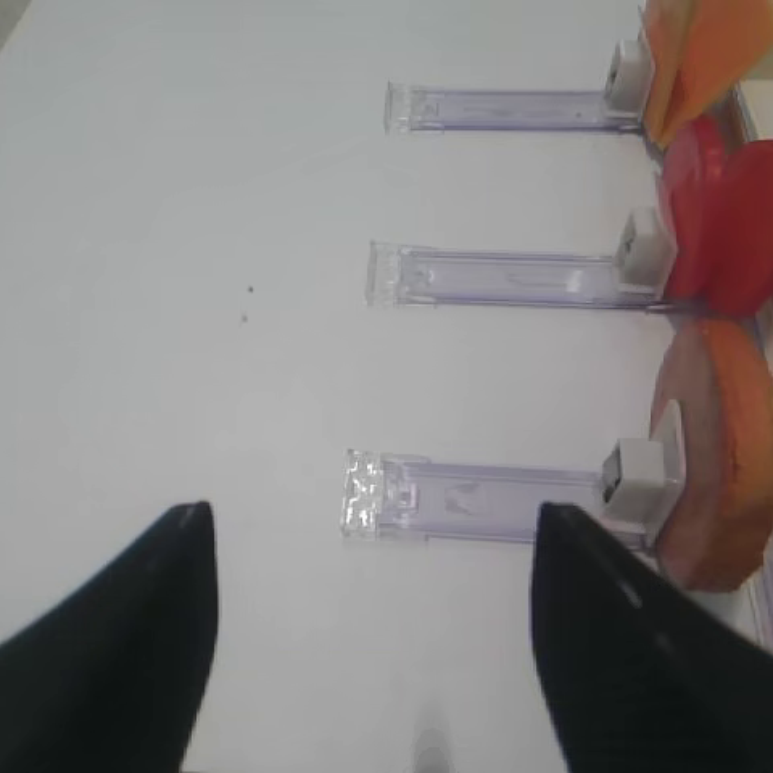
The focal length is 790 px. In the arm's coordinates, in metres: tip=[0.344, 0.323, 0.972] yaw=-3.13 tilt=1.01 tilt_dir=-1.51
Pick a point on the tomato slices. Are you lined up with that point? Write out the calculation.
Tomato slices: pixel (735, 226)
Going straight down, the gripper lands at: (415, 762)
Error right in the image ~ 0.145 m
Error up in the image ~ 0.188 m
Image right, in the arm's axes = (cos(yaw), sin(yaw)) = (cos(-3.13), sin(-3.13)) = (-1.000, -0.012)
Image up, in the arm's axes = (-sin(yaw), cos(yaw)) = (0.012, -1.000)
Move = error right * image right + error up * image up = 0.145 * (-1.000, -0.012) + 0.188 * (0.012, -1.000) = (-0.143, -0.190) m
Goal = tip + move = (0.344, 0.323) + (-0.143, -0.190) = (0.201, 0.133) m
Distance to move = sqrt((-0.143)**2 + (-0.190)**2) = 0.238 m
Lined up (within 0.02 m)? 0.238 >= 0.02, so no
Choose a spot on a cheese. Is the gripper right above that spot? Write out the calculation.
Cheese: pixel (707, 49)
Going straight down, the gripper lands at: (415, 762)
Error right in the image ~ 0.175 m
Error up in the image ~ 0.333 m
Image right, in the arm's axes = (cos(yaw), sin(yaw)) = (cos(-3.13), sin(-3.13)) = (-1.000, -0.012)
Image up, in the arm's axes = (-sin(yaw), cos(yaw)) = (0.012, -1.000)
Move = error right * image right + error up * image up = 0.175 * (-1.000, -0.012) + 0.333 * (0.012, -1.000) = (-0.171, -0.335) m
Goal = tip + move = (0.344, 0.323) + (-0.171, -0.335) = (0.173, -0.012) m
Distance to move = sqrt((-0.171)**2 + (-0.335)**2) = 0.376 m
Lined up (within 0.02 m)? 0.376 >= 0.02, so no
